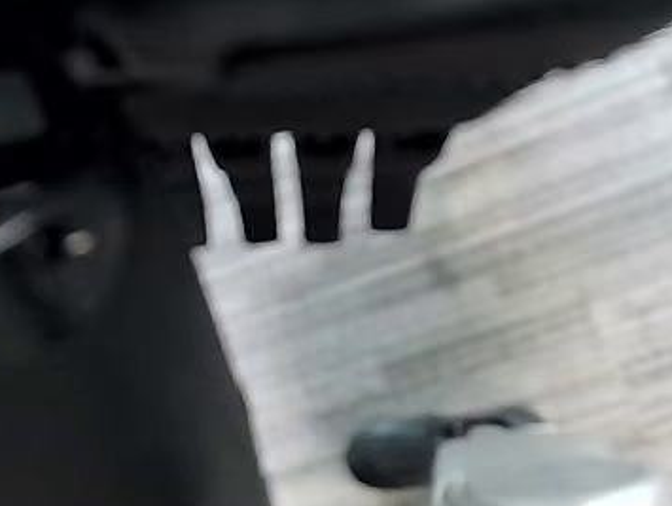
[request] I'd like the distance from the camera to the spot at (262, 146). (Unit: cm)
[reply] About 9.2 cm.
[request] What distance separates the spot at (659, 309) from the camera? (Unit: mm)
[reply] About 530 mm.
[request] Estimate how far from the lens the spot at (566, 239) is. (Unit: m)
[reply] About 0.558 m.
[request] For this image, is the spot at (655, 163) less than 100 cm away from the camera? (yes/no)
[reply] Yes.
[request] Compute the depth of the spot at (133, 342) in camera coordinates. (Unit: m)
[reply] About 0.078 m.
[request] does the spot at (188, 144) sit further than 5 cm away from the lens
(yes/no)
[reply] Yes.
